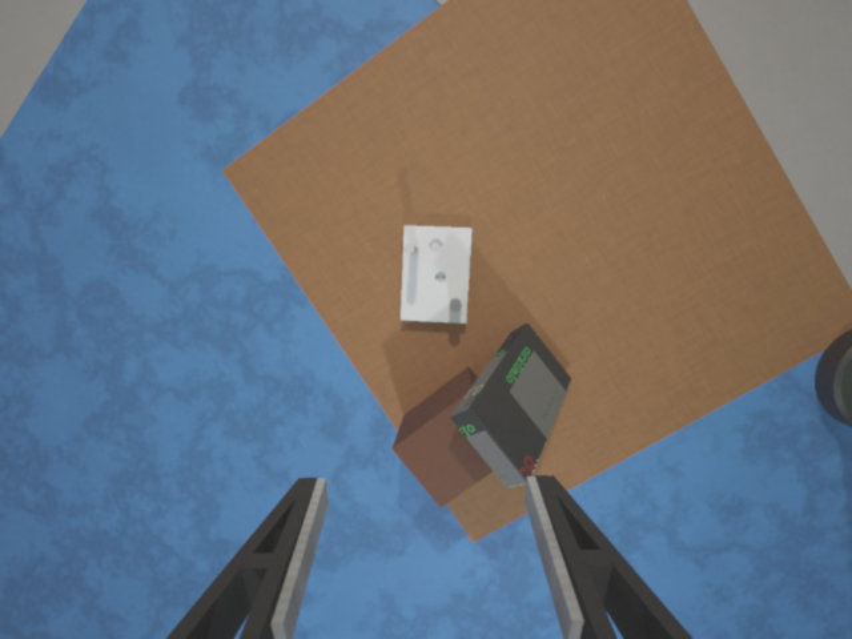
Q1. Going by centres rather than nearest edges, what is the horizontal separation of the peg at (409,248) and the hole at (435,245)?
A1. 1.8 centimetres

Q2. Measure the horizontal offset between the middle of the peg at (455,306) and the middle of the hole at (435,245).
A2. 5.1 centimetres

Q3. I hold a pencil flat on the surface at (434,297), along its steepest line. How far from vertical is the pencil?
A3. 90 deg

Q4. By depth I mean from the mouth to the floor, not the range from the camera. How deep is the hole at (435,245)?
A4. 0.4 centimetres

